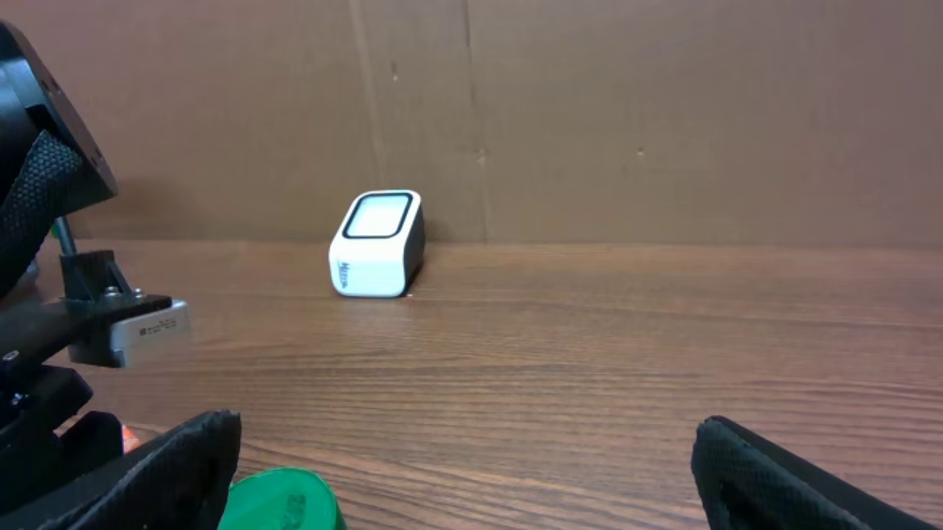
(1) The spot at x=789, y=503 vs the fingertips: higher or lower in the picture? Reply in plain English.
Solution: The spot at x=789, y=503 is lower in the picture.
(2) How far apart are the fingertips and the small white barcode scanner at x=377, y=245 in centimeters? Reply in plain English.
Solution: The Euclidean distance from the gripper fingertips to the small white barcode scanner at x=377, y=245 is 44.1 cm.
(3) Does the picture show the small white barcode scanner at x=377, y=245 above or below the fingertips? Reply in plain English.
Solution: The small white barcode scanner at x=377, y=245 appears above the fingertips in the picture.
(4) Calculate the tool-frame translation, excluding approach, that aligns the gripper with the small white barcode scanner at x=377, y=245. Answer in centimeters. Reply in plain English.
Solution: The in-plane displacement from the gripper axis to the small white barcode scanner at x=377, y=245 amounts to 10.0 cm left and 12.8 cm down.
